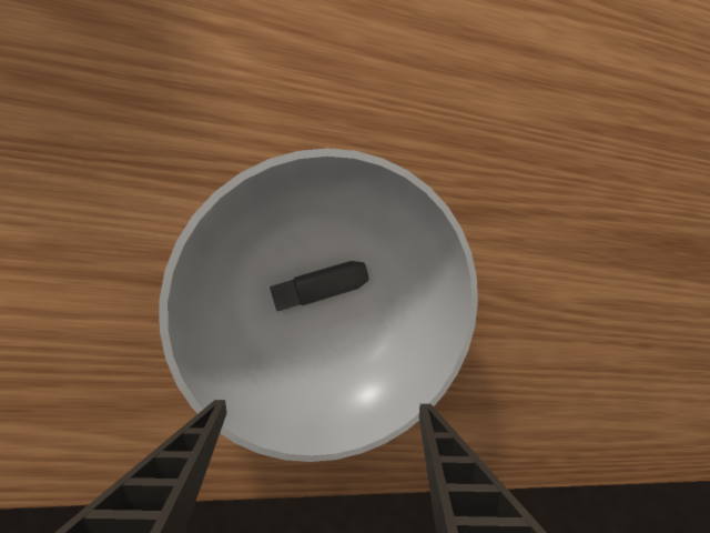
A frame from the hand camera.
How far back from point x=448, y=241 is point x=418, y=471 along the optical axis?
A. 4.0 in
B. 2.2 in
B

Can you tell how far point x=243, y=244 is from the camera?
A. 38.0 in
B. 17.4 in
C. 8.0 in
C

Give the 3D distance separating the bowl seen at x=332, y=345 and the plug seen at x=320, y=284.
A. 2.4 in
B. 1.4 in
B

Please tell me the depth of point x=541, y=214 as seen from the camera.
A. 9.8 in
B. 6.3 in
A

Is point x=256, y=7 more remote from the camera than the bowl seen at x=332, y=345?
A. Yes
B. No
B

Camera distance of the plug seen at x=320, y=284?
A. 8.3 in
B. 5.0 in
A

Identify whichever of point x=27, y=277 and point x=534, y=329 lies farther from the camera.
A. point x=27, y=277
B. point x=534, y=329
B

